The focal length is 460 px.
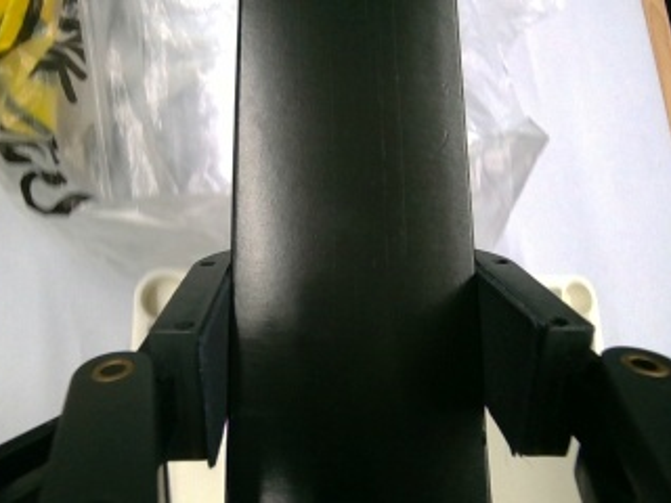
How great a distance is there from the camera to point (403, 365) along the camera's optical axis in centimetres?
8.3

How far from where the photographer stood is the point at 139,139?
22.5cm

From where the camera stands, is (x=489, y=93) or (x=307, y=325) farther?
(x=489, y=93)

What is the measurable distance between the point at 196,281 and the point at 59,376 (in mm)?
168

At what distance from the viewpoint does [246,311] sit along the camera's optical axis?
0.271ft

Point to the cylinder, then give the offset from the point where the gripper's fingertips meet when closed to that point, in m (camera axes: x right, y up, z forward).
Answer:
(351, 158), offset (0.000, 0.025, -0.023)

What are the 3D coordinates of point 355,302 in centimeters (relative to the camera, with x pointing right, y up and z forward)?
(0.4, -0.9, 8.4)

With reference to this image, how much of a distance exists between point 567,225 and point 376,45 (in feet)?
0.890

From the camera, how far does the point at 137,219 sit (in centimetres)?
15.9

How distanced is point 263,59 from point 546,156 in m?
0.284

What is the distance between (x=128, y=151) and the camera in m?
0.221

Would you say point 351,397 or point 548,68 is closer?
point 351,397

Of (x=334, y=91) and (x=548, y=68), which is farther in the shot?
(x=548, y=68)

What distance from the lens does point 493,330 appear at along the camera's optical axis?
81 millimetres

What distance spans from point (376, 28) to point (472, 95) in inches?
6.66

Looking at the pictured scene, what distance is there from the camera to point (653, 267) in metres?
0.336

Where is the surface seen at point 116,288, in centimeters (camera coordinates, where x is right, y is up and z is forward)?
(-10.8, -1.8, 22.0)

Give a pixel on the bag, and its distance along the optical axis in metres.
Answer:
(128,103), 0.224 metres

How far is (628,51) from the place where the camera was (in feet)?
1.207
